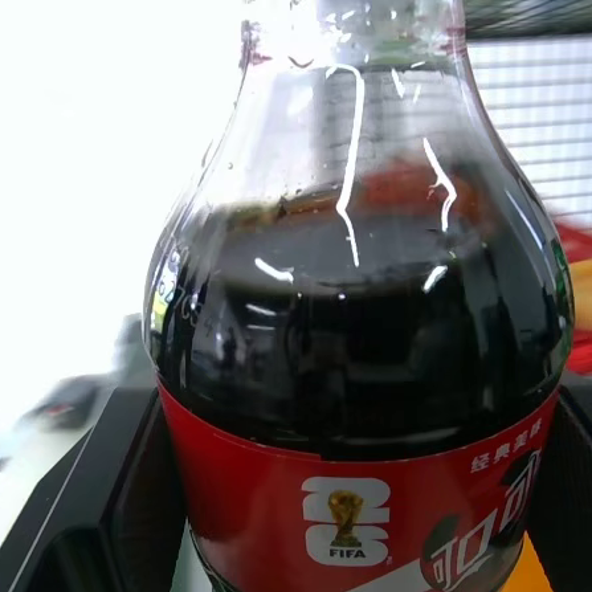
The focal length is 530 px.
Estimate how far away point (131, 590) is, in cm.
6.3
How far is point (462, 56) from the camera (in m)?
0.067
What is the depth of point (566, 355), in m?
0.068
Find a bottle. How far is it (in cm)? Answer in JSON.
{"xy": [317, 506], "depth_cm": 6.0}
